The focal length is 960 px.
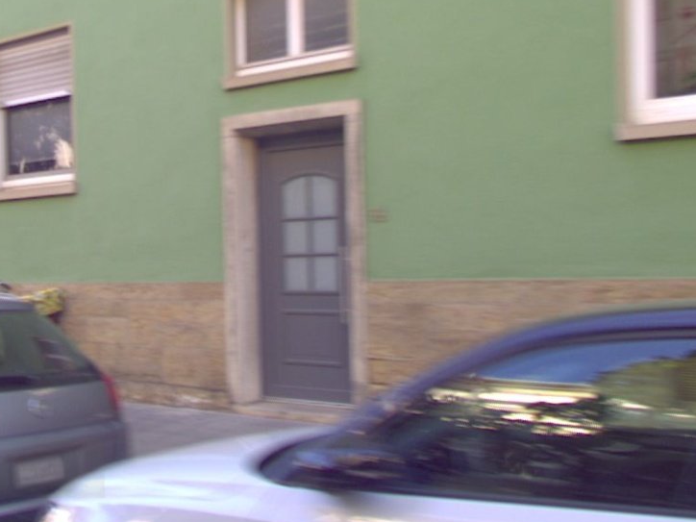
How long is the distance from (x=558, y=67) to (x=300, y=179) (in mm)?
2292

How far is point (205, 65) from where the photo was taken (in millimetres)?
8130

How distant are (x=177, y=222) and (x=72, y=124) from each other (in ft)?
5.96

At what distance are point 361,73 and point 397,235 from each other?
1219 mm

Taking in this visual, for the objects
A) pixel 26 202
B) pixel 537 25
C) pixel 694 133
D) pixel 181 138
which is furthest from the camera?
pixel 26 202

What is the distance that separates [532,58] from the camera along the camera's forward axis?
6.77 metres

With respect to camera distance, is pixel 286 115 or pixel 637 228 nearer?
pixel 637 228

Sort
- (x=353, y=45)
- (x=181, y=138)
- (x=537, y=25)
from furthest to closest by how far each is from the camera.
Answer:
(x=181, y=138) > (x=353, y=45) > (x=537, y=25)

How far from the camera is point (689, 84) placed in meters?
6.60

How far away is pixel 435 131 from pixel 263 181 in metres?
1.72

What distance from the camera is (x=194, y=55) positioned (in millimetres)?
8170

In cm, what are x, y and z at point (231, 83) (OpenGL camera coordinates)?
(-98, 144, -795)

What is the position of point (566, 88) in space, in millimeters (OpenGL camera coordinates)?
(1380, 1091, -6650)

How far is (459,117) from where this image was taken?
702 cm

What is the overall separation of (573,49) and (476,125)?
0.77 meters

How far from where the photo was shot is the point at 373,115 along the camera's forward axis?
735 centimetres

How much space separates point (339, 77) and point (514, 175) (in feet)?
5.13

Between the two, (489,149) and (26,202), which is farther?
(26,202)

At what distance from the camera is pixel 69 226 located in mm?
9025

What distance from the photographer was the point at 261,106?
25.8 ft

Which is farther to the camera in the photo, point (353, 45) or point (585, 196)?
point (353, 45)

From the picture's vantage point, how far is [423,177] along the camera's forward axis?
23.4ft

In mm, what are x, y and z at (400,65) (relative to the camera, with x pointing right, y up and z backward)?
(354, 1385, -7212)
